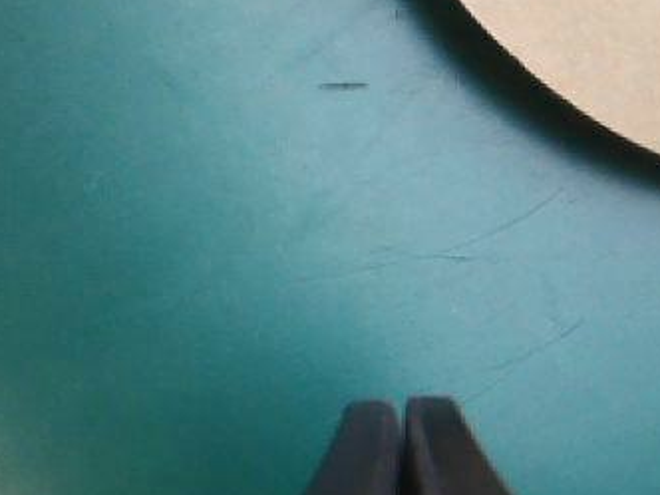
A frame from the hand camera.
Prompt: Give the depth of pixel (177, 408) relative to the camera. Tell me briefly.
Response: From where the picture was taken, pixel (177, 408) is about 0.182 metres away.

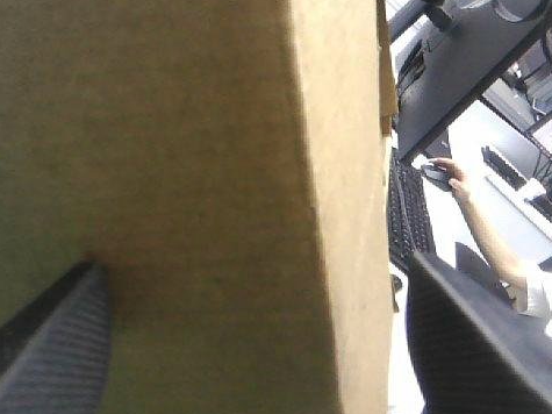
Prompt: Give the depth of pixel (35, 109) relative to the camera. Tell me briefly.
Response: From where the picture was taken, pixel (35, 109) is about 0.101 metres away.

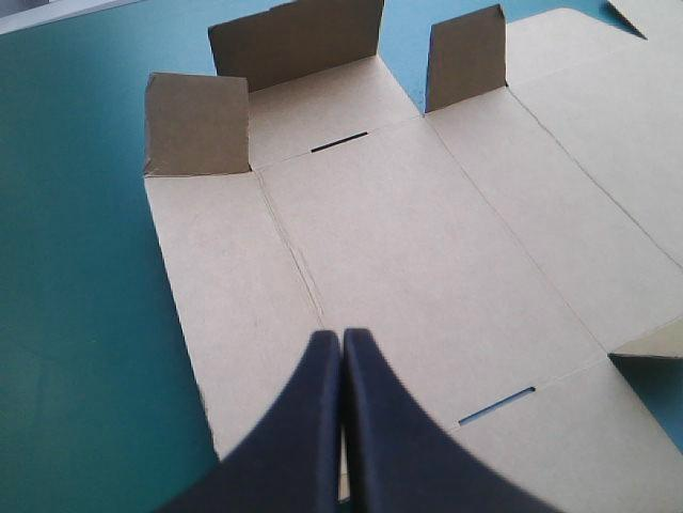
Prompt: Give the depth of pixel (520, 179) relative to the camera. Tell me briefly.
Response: From where the picture was taken, pixel (520, 179) is about 0.480 metres away.

